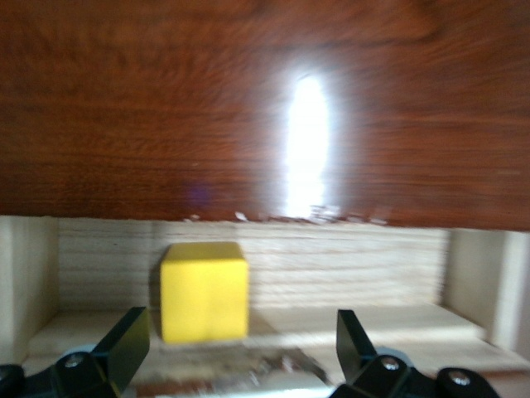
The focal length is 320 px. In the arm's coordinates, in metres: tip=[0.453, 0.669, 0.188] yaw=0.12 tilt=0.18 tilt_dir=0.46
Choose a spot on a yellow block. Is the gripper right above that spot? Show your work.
Yellow block: pixel (203, 275)
Going straight down, the gripper lands at: (241, 301)
Offset right in the image: about -0.021 m
Offset up in the image: about 0.017 m
Image right, in the arm's axes = (cos(yaw), sin(yaw)) = (cos(0.12), sin(0.12)) = (0.993, 0.120)
Image up, in the arm's axes = (-sin(yaw), cos(yaw)) = (-0.120, 0.993)
Move = offset right * image right + offset up * image up = -0.021 * (0.993, 0.120) + 0.017 * (-0.120, 0.993) = (-0.023, 0.014) m
New position = tip + move = (0.453, 0.669) + (-0.023, 0.014) = (0.430, 0.683) m
Distance to move = sqrt((-0.023)^2 + 0.014^2) = 0.027 m
Lined up (within 0.02 m)? 0.027 >= 0.02, so no
